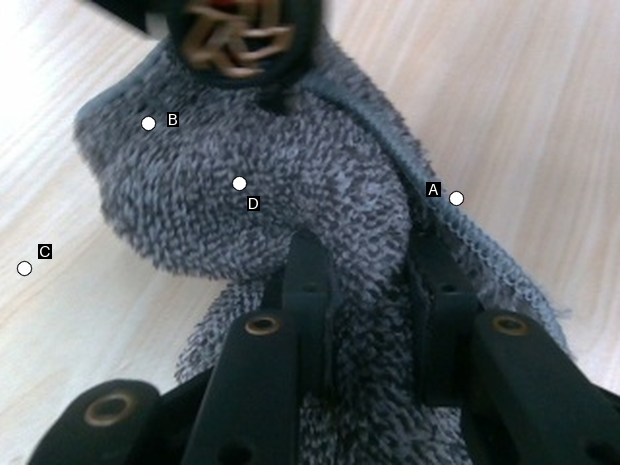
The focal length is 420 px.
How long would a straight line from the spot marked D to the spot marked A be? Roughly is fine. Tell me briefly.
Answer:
13 centimeters or so.
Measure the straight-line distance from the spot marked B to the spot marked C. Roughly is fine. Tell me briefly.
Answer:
Roughly 10 centimeters.
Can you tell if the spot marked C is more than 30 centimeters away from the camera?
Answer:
No
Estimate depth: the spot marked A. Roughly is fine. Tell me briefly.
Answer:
That's 19 centimeters.
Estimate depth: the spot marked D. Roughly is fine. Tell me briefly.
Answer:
The camera is 9 centimeters from the spot marked D.
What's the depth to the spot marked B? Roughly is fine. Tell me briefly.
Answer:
That's 10 centimeters.
